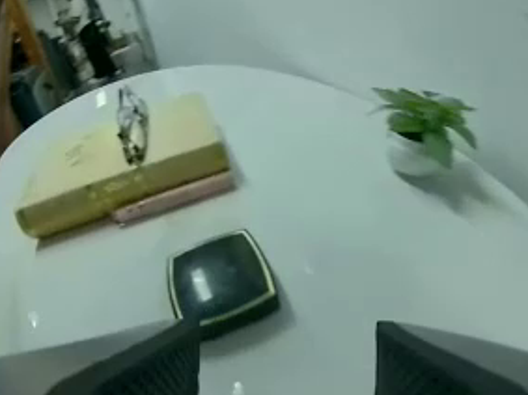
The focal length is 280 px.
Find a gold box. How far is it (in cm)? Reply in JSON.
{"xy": [120, 166], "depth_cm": 25.0}
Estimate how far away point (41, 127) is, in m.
0.522
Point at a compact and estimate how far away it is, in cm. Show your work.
Position in the image: (222, 278)
Edge pixels: (174, 305), (267, 265)
Span in the image = sqrt((267 - 174)^2 + (305 - 265)^2) = 101 px
Real span: about 6.7 cm
Depth = focal length * real span / span in the image = 280 * 6.7 / 101 = 18.6 cm
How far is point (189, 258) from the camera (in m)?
0.195
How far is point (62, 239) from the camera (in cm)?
24.3
